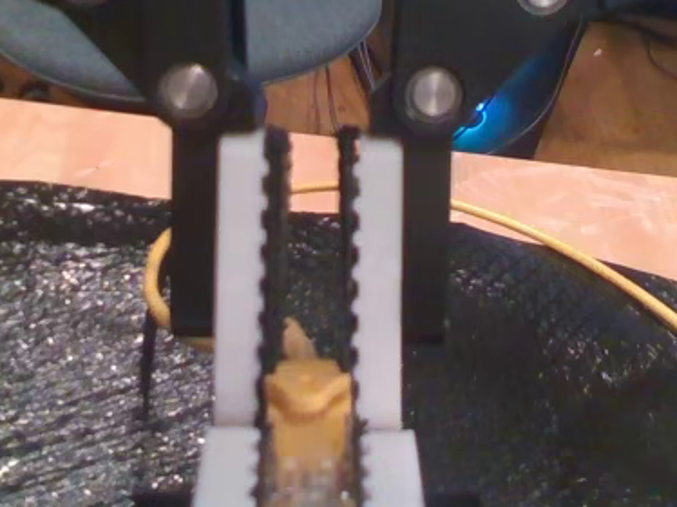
Measured from the camera, the closer of the spot at x=587, y=440 and the spot at x=357, y=303 is the spot at x=357, y=303.
The spot at x=399, y=89 sits 141 mm from the camera.
The depth of the spot at x=6, y=11 is 1235 mm.
The distance separating the spot at x=49, y=66 and the spot at x=357, y=303 is roughly 1133 mm.
